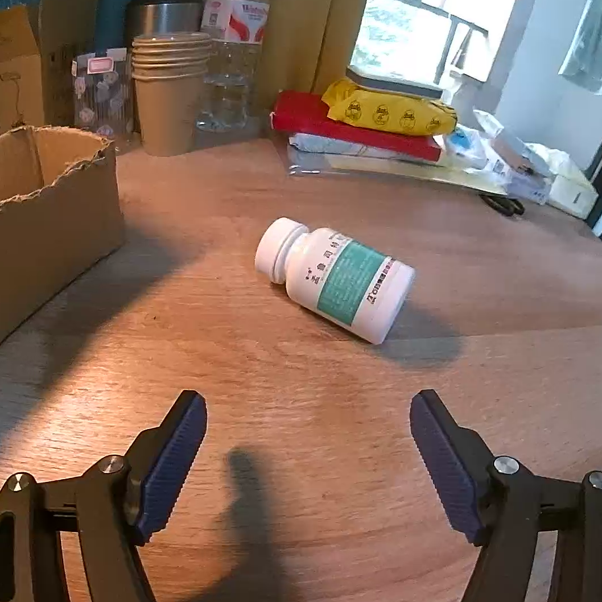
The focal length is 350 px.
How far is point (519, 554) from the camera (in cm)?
4.4
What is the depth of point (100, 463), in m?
0.070
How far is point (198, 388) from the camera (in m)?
0.148
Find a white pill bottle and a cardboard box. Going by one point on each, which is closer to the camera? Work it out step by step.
White pill bottle: pixel (330, 273), depth ≈ 16.4 cm
Cardboard box: pixel (36, 194), depth ≈ 12.0 cm
Depths: 12.0 < 16.4
Closer: cardboard box
